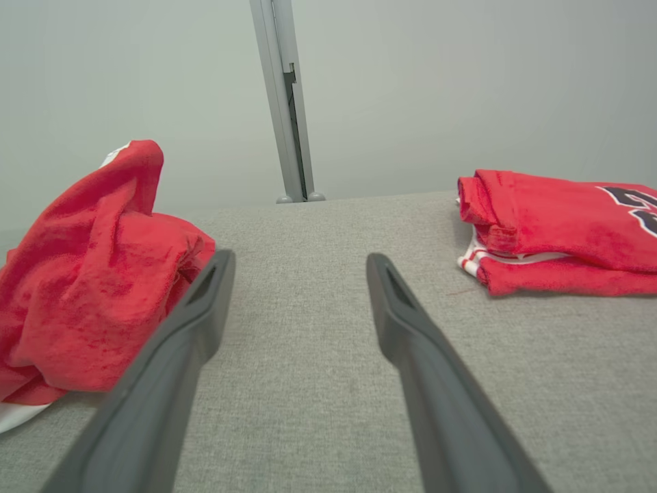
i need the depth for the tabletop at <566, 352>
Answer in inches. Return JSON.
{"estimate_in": 8.3}
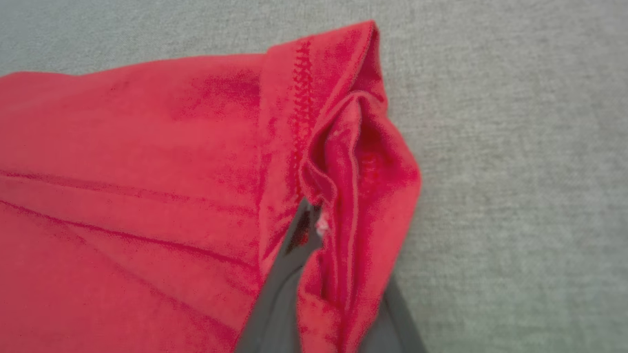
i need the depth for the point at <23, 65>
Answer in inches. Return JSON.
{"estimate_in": 7.9}
